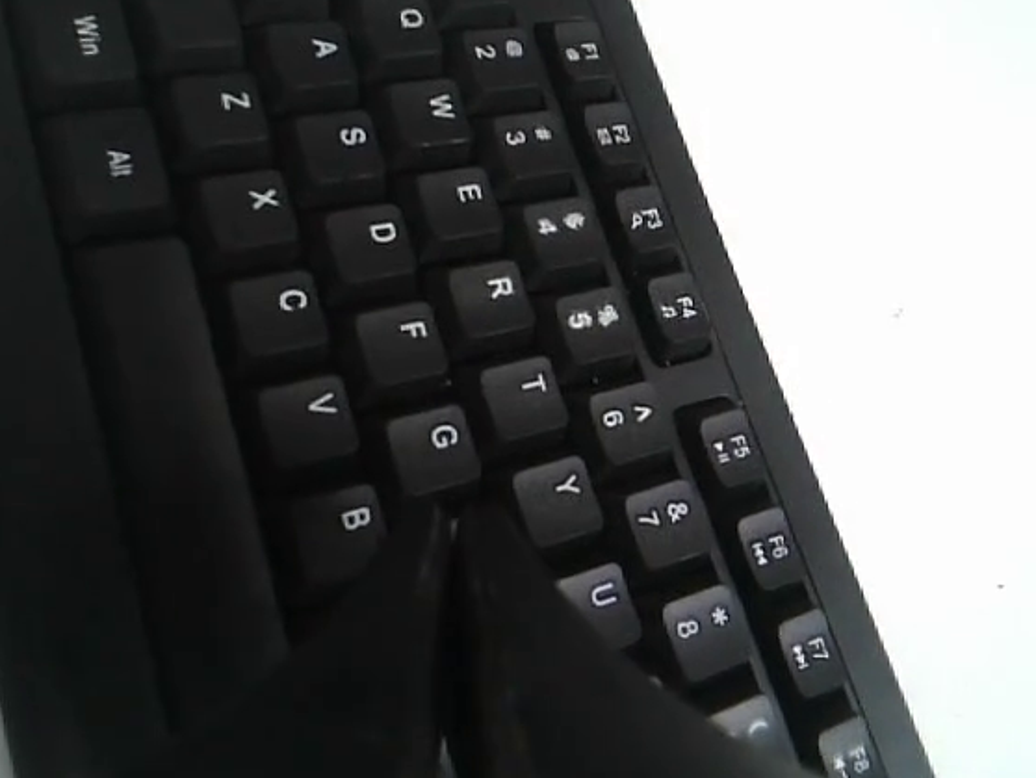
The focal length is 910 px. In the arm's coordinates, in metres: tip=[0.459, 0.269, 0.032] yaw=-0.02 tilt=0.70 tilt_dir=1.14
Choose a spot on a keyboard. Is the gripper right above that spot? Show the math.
Keyboard: pixel (307, 242)
Going straight down, the gripper lands at: (393, 619)
Offset right in the picture ≈ -0.016 m
Offset up in the picture ≈ 0.063 m
Picture right, in the arm's axes = (cos(yaw), sin(yaw)) = (cos(-0.02), sin(-0.02)) = (1.000, -0.020)
Picture up, in the arm's axes = (-sin(yaw), cos(yaw)) = (0.020, 1.000)
Move = offset right × picture right + offset up × picture up = -0.016 × (1.000, -0.020) + 0.063 × (0.020, 1.000) = (-0.015, 0.063) m
Target = tip + move = (0.459, 0.269) + (-0.015, 0.063) = (0.444, 0.332) m
Length of the move = √((-0.015)² + 0.063²) = 0.065 m
Lined up (within 0.02 m)? 0.065 ≥ 0.02, so no
